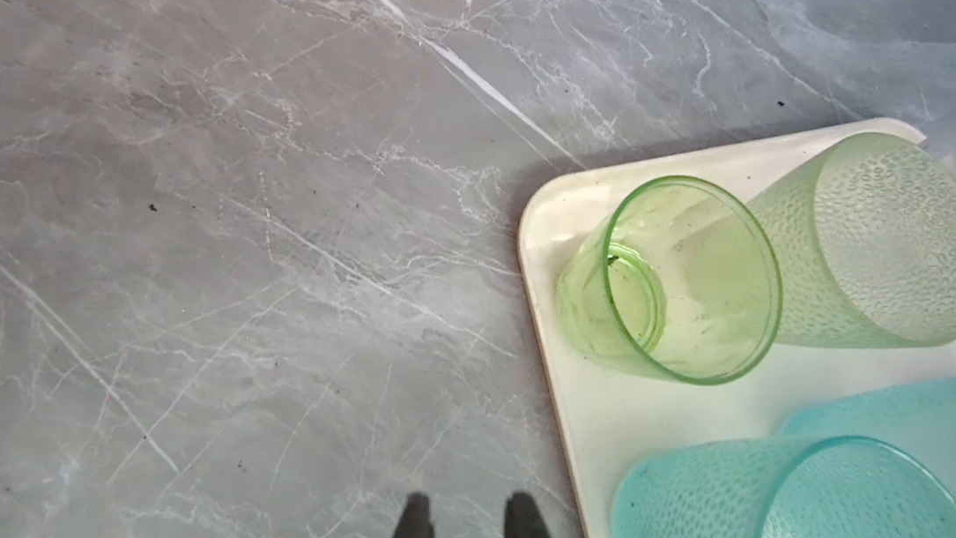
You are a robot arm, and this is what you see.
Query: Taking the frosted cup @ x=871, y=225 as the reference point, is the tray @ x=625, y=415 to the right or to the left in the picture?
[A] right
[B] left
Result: [B]
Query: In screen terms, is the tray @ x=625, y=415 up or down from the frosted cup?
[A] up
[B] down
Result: [B]
